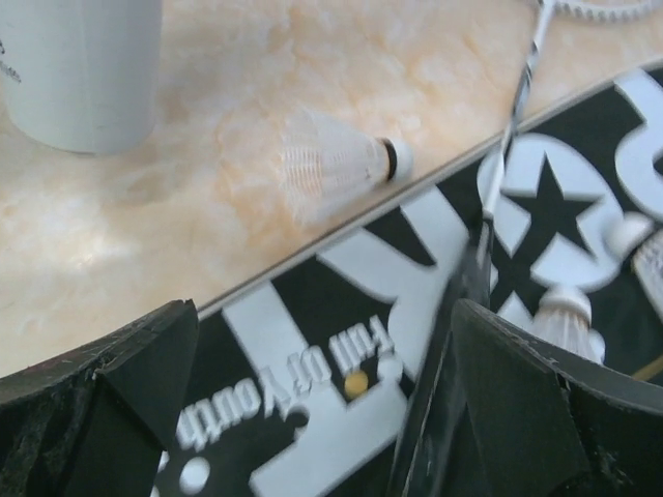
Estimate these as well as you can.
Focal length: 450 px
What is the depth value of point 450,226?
around 26 centimeters
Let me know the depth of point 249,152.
around 28 centimeters
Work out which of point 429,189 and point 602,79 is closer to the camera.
point 429,189
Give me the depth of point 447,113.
around 31 centimeters
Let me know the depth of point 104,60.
around 19 centimeters
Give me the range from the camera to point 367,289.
around 25 centimeters
